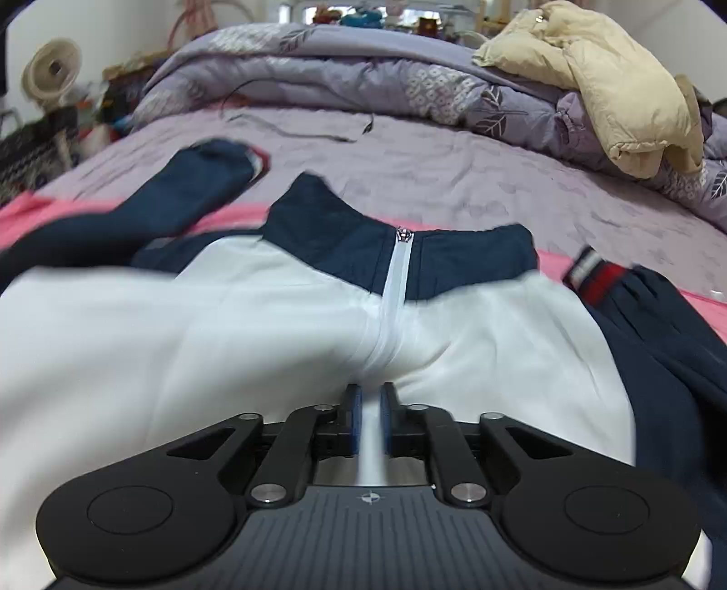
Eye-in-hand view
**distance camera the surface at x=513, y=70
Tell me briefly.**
About 51.5 cm from the camera.

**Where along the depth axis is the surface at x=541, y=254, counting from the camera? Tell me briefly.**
Depth: 28.9 cm.

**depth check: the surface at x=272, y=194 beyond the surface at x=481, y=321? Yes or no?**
Yes.

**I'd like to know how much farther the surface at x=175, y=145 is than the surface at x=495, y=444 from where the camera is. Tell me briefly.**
Something like 40.4 cm.

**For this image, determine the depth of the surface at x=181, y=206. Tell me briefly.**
27.4 cm, roughly.

